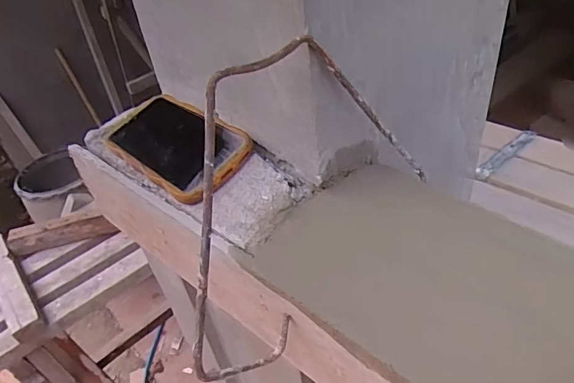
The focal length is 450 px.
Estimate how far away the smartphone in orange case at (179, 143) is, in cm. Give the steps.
Opposite edges: (130, 109), (227, 180)
Real span ~ 11.1 cm
Span in the image = sqrt((227 - 130)**2 + (180 - 109)**2) = 120 px
Depth = focal length * real span / span in the image = 450 * 11.1 / 120 = 41.6 cm
